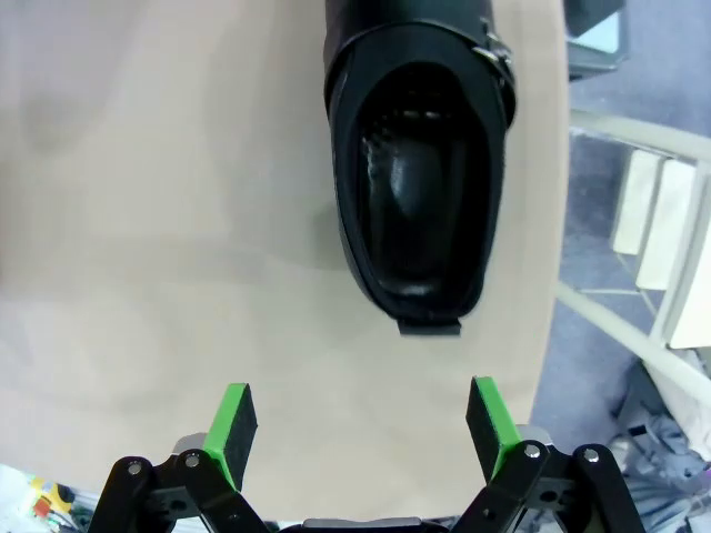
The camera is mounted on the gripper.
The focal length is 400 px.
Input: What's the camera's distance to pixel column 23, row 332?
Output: Approx. 291mm.
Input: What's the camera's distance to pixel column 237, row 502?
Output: Approx. 77mm.
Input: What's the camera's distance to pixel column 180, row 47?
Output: Approx. 200mm.
